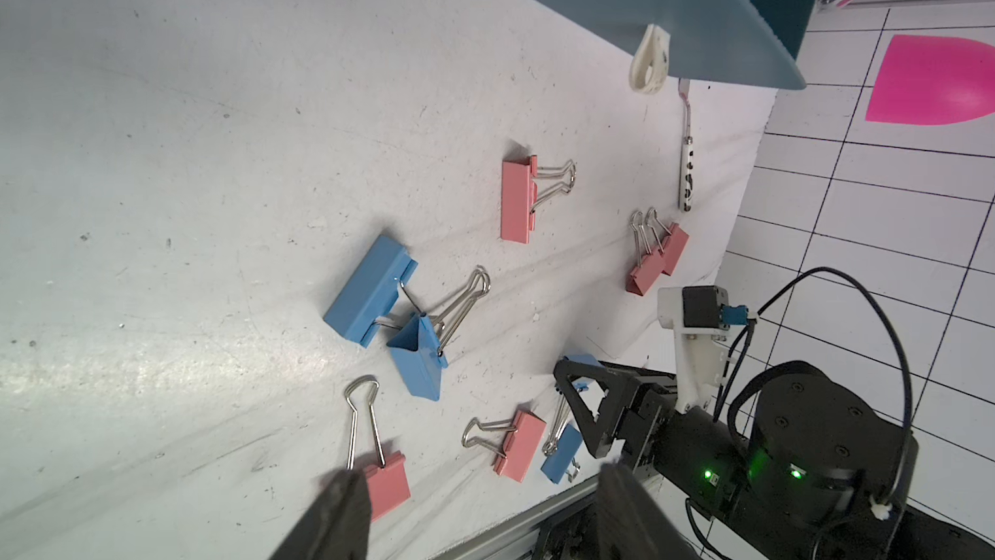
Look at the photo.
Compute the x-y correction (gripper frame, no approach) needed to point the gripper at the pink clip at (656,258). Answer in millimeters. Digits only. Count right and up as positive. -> [197, -144]
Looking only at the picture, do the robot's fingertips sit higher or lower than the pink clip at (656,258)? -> Lower.
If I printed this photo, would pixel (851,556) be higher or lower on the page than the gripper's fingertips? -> Lower.
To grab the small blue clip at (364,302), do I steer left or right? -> left
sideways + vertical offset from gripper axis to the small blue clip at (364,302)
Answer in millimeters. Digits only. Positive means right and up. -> [-53, -40]
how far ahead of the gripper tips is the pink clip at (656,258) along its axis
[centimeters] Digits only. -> 34.4
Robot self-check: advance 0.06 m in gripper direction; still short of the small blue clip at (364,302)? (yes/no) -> Yes.
